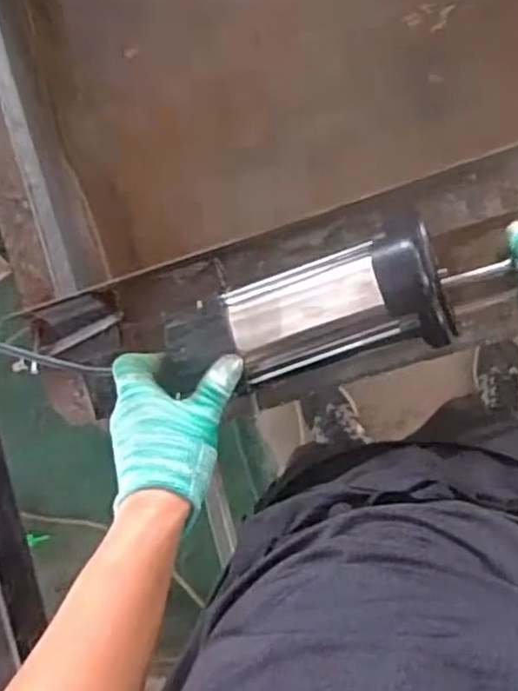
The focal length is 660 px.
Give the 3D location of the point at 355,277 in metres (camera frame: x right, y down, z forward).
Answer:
(0.080, -0.054, 0.516)

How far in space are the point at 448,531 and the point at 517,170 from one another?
1.084 ft

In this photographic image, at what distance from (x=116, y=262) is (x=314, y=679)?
0.650 metres

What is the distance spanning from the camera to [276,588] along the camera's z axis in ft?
1.297

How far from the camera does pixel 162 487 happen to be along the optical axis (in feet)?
1.596

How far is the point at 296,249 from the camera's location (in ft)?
2.037

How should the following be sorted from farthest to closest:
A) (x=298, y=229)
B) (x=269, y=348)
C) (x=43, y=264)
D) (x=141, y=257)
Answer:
(x=141, y=257) > (x=43, y=264) > (x=298, y=229) > (x=269, y=348)

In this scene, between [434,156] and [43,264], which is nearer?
[43,264]

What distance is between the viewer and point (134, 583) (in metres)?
0.453

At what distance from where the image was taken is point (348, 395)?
4.418 ft

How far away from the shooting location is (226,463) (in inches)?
57.04

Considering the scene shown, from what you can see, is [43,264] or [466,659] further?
[43,264]

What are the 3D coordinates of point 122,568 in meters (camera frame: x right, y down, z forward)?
(-0.081, 0.142, 0.453)

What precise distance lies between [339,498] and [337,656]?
16.1 cm

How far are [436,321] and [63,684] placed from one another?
33.8cm

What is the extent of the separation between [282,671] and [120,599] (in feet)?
0.535

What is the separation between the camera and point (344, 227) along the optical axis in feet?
1.980

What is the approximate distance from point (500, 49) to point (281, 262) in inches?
15.63

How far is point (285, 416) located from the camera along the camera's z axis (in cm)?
139.4

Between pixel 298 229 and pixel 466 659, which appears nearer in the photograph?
pixel 466 659

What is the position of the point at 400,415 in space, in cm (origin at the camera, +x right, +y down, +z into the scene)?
(29.8, 14.1, 133.1)

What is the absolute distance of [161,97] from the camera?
0.757 m

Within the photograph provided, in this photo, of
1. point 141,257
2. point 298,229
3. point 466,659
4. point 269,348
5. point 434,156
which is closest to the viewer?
point 466,659
